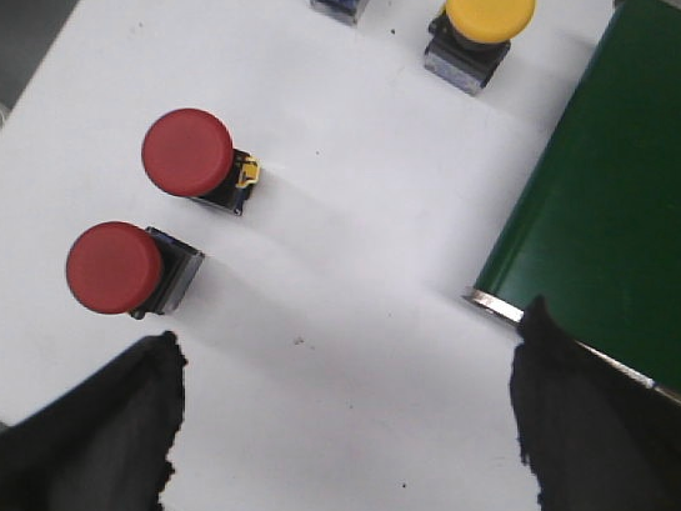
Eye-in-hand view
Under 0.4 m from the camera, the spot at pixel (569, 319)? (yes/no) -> Yes.
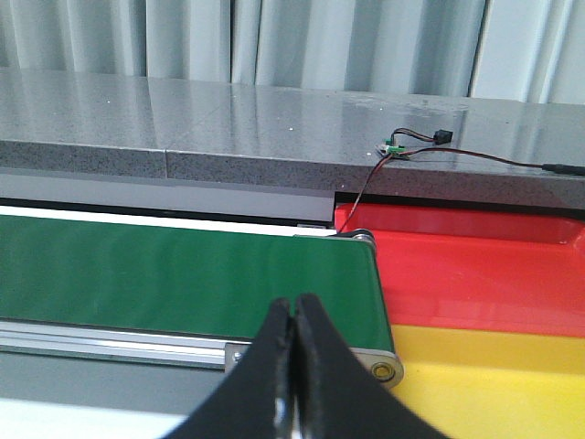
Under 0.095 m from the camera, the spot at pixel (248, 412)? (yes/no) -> Yes.
